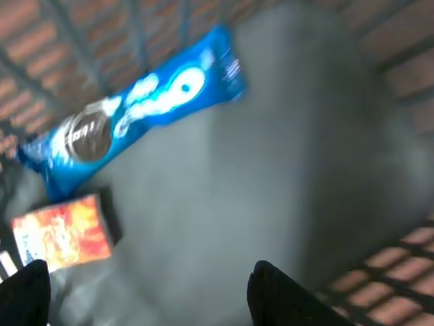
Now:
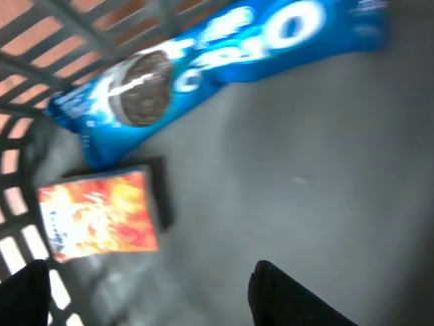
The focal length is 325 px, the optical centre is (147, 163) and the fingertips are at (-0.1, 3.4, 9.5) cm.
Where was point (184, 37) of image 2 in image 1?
[115, 99]
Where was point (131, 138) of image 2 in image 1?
[83, 173]
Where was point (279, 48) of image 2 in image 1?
[178, 104]
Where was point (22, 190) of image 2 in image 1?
out of view
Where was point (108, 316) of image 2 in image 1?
[74, 325]
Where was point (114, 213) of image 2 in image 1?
[75, 231]
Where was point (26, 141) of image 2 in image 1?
out of view
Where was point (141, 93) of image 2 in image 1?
[89, 138]
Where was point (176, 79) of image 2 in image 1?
[113, 127]
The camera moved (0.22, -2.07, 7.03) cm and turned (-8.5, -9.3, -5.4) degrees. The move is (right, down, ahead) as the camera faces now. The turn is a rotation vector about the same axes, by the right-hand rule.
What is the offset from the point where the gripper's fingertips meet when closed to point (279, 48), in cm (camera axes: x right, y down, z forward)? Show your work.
In image 1: (178, 104)
Lens distortion: small
Without the rotation = (178, 104) rotated by (8.5, 9.3, 5.4) degrees = (243, 56)
Shift in x = 243 - 279 = -36 px
Pixels from centre = 243 - 147 = 96 px
Depth = (focal length · move right - pixels from centre · move ahead) / shift = (325 · 0.22 - 96 · 7.03) / (-36) = (71.5 - 674.88) / (-36) = -603.38 / (-36) = 16.8 cm
Right of the camera = (x - centre x) · depth / focal length = (279 - 147) · 16.8 / 325 = 6.8 cm
Down from the camera = (y - centre y) · depth / focal length = (48 - 163) · 16.8 / 325 = -5.9 cm
Offset = (right, down, depth) - fingertips = (6.8, -5.9, 16.8) - (-0.1, 3.4, 9.5) = (6.9, -9.3, 7.3) cm
Between the fingers? no
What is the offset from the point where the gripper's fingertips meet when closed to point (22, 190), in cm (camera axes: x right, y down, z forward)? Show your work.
In image 1: out of view, so can't triangulate
Estimated depth ≈ 23.1 cm
Right of the camera = (x - centre x) · depth / focal length = (22 - 147) · 23.1 / 325 = -8.9 cm
Down from the camera = (y - centre y) · depth / focal length = (190 - 163) · 23.1 / 325 = 1.9 cm
Offset = (right, down, depth) - fingertips = (-8.9, 1.9, 23.1) - (-0.1, 3.4, 9.5) = (-8.8, -1.5, 13.6) cm
Between the fingers? no
